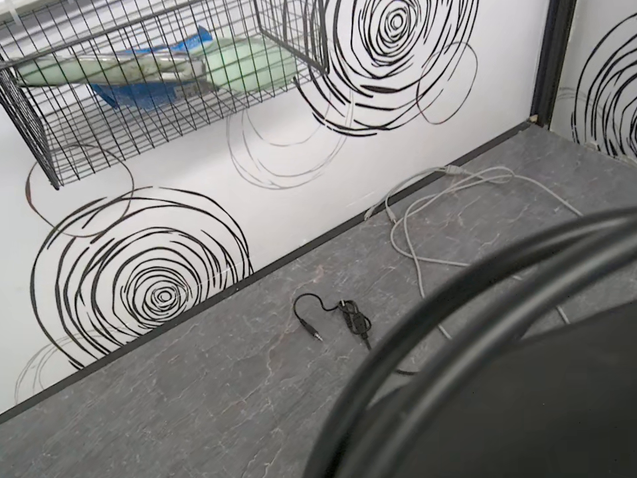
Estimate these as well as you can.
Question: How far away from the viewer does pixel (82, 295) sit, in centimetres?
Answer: 62.0 centimeters

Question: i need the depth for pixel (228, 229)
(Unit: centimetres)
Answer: 69.3 centimeters

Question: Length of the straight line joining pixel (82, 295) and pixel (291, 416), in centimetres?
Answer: 34.6 centimeters

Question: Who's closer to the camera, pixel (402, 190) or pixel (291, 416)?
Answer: Pixel (291, 416)

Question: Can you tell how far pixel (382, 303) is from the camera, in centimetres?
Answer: 61.8 centimeters

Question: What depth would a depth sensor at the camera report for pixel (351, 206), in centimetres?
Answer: 79.0 centimeters

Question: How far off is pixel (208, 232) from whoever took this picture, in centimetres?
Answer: 67.9 centimeters

